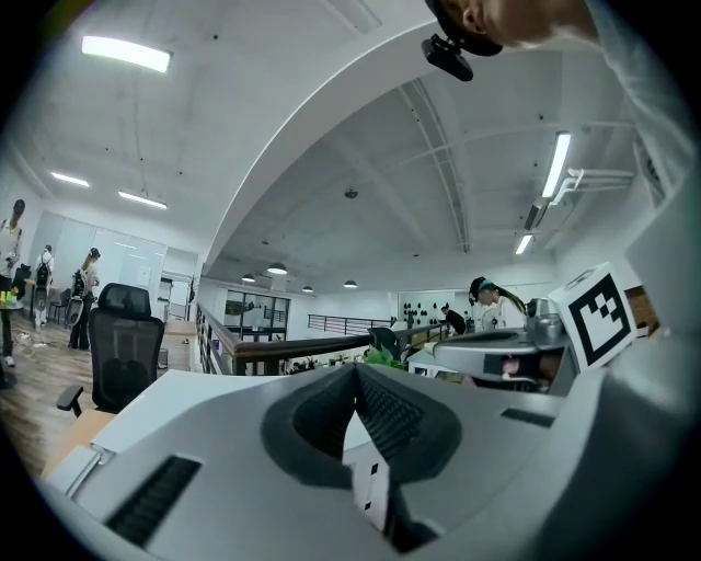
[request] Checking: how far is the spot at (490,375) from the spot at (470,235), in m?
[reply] 4.77
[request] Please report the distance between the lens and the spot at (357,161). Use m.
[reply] 2.20
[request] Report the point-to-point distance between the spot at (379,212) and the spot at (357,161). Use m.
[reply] 1.27
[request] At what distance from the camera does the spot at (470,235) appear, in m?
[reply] 3.61
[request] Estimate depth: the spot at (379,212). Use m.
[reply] 3.30
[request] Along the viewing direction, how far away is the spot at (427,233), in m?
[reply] 3.90
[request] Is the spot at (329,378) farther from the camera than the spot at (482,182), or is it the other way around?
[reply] spot at (482,182)
